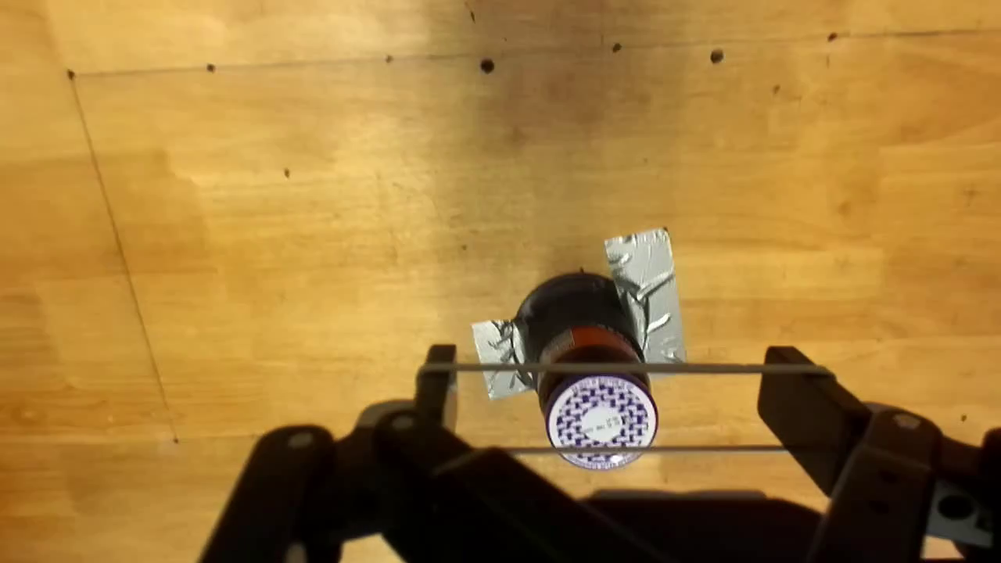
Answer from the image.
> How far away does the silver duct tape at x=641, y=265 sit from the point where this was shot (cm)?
44.3
